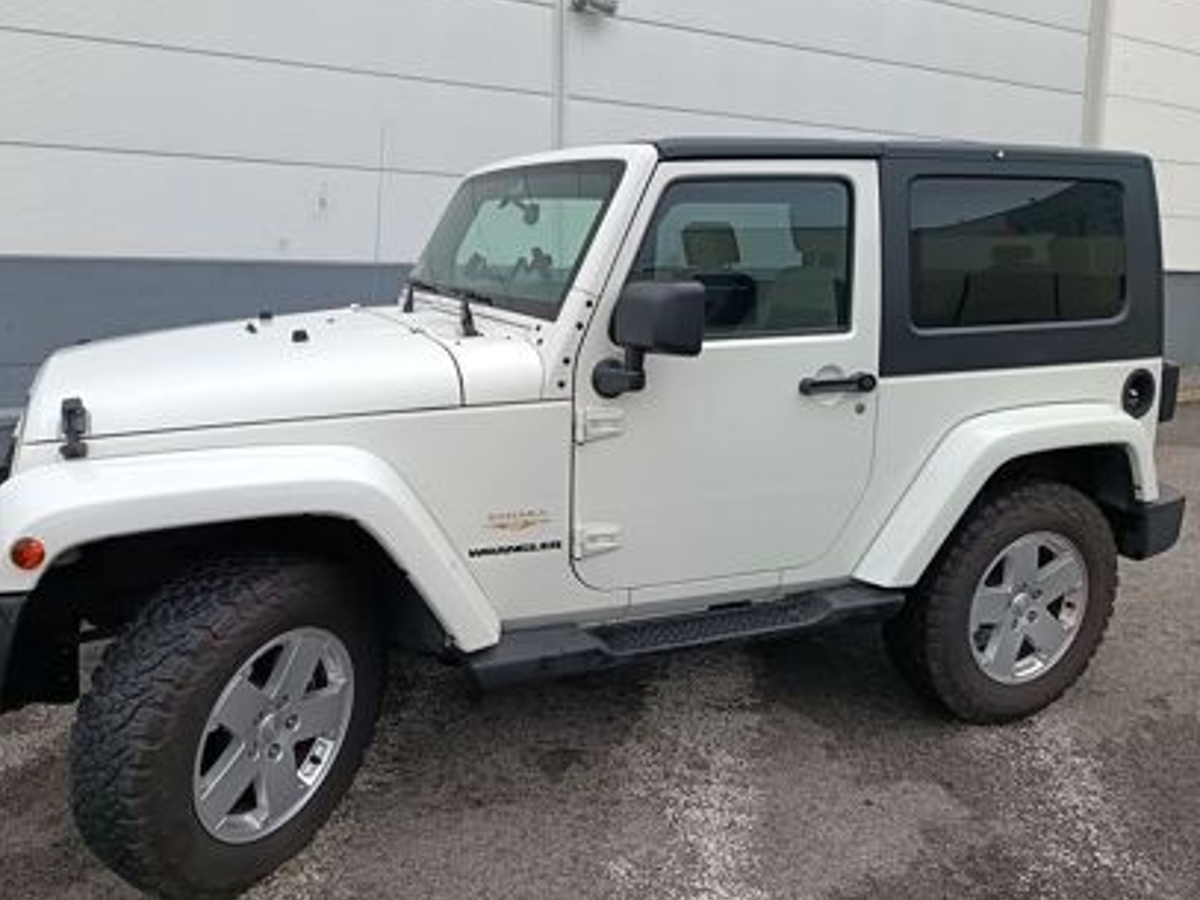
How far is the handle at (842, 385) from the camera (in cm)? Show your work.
Opposite edges: (798, 385), (877, 382)
True span ≈ 22.2 cm
Apparent span = √((877 − 798)² + (385 − 382)²) = 79 px
Focal length ≈ 980 px
Depth = focal length × true span ÷ apparent span = 980 × 22.2 ÷ 79 = 275.4 cm
